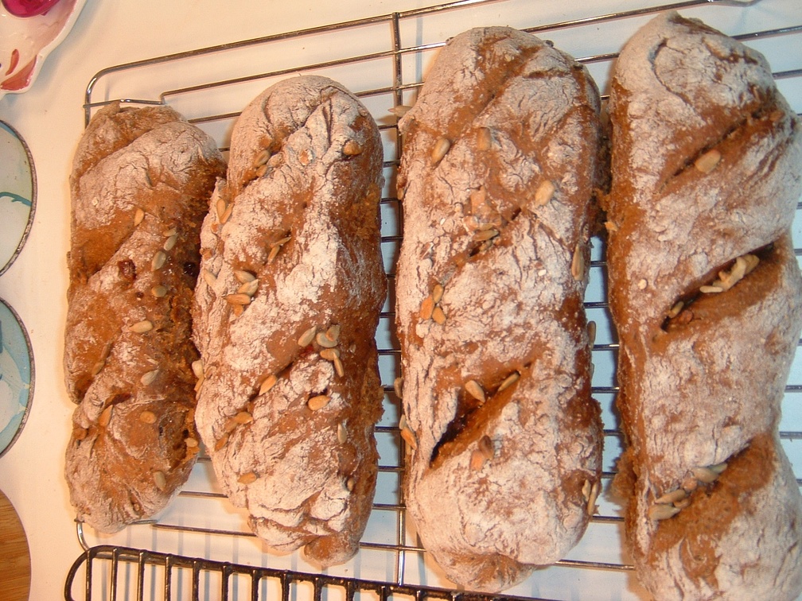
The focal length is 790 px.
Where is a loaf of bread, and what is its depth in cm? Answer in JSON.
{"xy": [496, 308], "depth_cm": 33.9}
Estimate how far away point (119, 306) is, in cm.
40.5
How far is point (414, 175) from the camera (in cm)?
36.3
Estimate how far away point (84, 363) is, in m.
0.42
